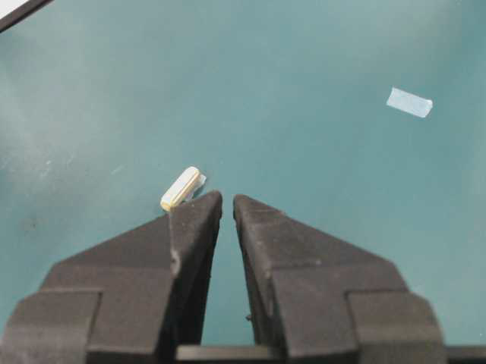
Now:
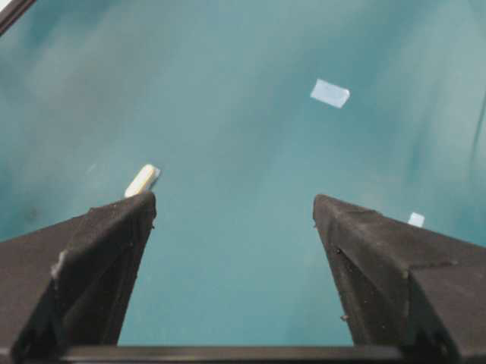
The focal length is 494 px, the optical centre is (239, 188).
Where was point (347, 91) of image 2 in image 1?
[429, 101]
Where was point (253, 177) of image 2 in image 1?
[326, 190]
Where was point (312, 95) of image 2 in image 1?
[388, 103]
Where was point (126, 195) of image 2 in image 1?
[162, 201]
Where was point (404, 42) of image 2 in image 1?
[483, 56]
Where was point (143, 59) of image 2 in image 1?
[184, 58]
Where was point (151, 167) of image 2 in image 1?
[195, 170]
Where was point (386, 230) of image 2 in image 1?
on the gripper
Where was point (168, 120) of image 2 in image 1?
[216, 121]
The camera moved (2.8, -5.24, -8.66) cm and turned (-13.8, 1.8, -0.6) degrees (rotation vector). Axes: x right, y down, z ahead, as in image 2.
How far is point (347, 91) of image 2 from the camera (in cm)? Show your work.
In image 1: (429, 101)
Lens distortion: small
Corrected for the turn = (429, 101) rotated by (13.8, -1.8, 0.6) degrees = (426, -26)
Parallax in y = -26 - 91 = -117 px
Pixels from centre = -26 - 188 = -214 px
Depth = (focal length * move down - pixels from centre * move ahead) / parallax = (494 * (-5.24) - (-214) * (-8.66)) / (-117) = (-2588.56 - 1853.24) / (-117) = -4441.8 / (-117) = 38.0 cm
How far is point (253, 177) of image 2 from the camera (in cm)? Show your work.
In image 1: (326, 190)
Lens distortion: small
Corrected for the turn = (326, 190) rotated by (13.8, -1.8, 0.6) degrees = (313, 70)
Parallax in y = 70 - 177 = -107 px
Pixels from centre = 70 - 188 = -118 px
Depth = (focal length * move down - pixels from centre * move ahead) / parallax = (494 * (-5.24) - (-118) * (-8.66)) / (-107) = (-2588.56 - 1021.88) / (-107) = -3610.44 / (-107) = 33.7 cm
